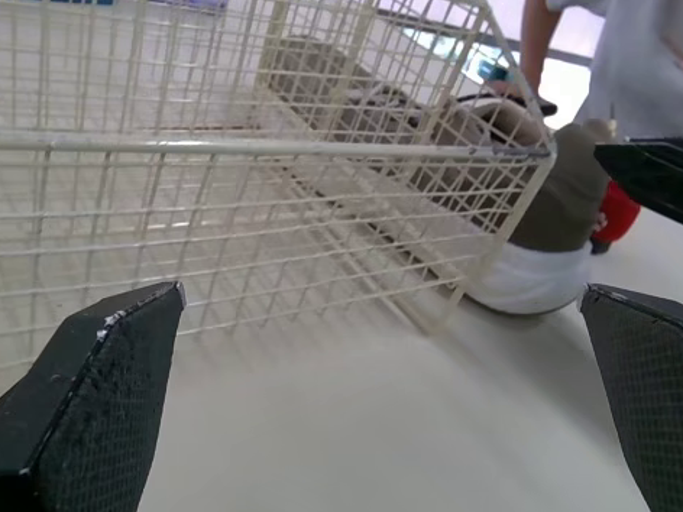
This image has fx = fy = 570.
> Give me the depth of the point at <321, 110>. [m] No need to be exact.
0.37 m.
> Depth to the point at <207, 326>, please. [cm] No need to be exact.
25 cm.
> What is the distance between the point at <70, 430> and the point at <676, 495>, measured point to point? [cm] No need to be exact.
8 cm.
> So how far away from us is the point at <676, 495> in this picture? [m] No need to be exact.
0.08 m.
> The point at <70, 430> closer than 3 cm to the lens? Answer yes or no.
No.
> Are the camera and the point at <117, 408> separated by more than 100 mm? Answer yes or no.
No.
